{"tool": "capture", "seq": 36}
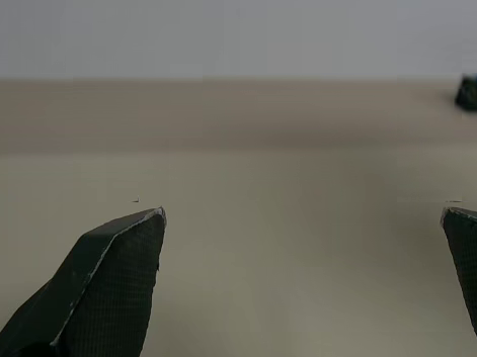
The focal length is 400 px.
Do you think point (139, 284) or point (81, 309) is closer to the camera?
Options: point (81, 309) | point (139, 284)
point (81, 309)

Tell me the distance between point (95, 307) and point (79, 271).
7mm

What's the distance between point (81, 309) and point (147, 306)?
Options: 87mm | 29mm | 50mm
29mm

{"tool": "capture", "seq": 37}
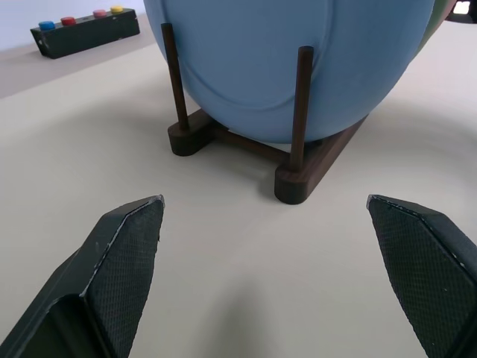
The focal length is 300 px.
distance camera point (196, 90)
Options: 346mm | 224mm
224mm

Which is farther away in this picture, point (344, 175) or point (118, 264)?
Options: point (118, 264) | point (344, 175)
point (344, 175)

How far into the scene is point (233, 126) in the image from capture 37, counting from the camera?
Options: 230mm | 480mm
230mm

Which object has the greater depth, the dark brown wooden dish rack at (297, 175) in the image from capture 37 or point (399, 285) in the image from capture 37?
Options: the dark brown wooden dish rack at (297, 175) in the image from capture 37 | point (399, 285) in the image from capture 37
the dark brown wooden dish rack at (297, 175) in the image from capture 37

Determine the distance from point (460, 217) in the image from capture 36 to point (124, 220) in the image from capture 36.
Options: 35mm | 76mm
76mm

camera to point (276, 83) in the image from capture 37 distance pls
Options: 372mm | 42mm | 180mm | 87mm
180mm

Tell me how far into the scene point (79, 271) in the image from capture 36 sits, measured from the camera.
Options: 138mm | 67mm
67mm

